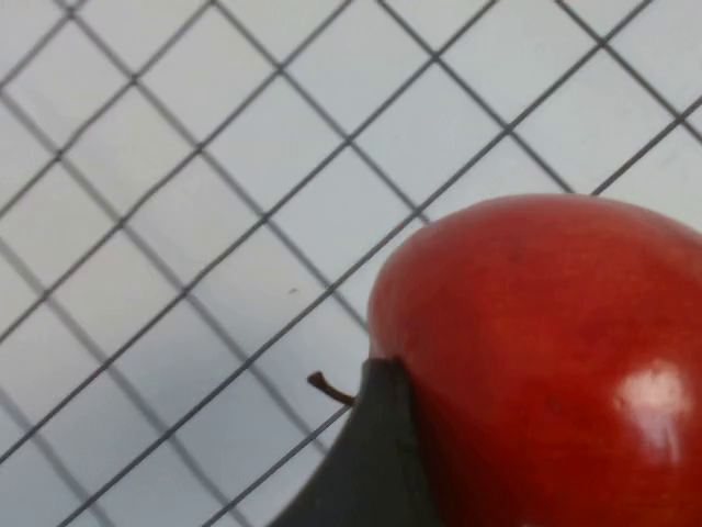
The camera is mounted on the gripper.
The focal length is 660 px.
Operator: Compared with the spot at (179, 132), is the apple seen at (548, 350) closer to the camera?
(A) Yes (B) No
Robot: A
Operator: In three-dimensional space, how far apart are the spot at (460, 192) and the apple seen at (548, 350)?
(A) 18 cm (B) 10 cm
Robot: A
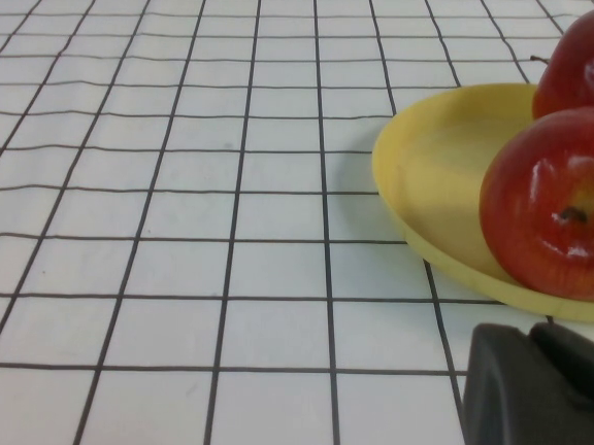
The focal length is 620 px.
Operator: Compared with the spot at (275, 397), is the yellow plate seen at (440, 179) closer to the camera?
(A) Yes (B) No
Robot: B
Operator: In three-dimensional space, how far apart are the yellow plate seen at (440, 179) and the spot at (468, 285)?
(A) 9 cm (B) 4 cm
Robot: A
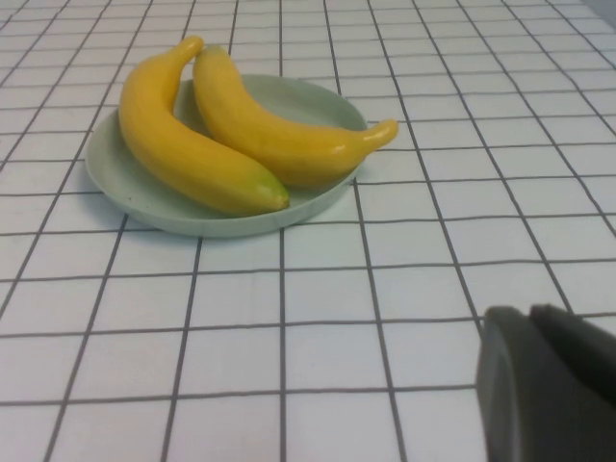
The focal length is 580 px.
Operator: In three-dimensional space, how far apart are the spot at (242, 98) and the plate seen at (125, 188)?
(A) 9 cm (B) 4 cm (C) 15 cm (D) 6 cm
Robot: A
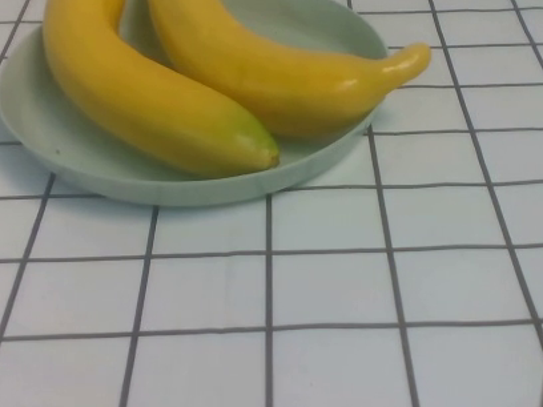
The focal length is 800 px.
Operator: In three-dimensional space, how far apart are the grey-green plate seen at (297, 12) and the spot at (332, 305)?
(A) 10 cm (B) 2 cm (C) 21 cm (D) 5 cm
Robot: C
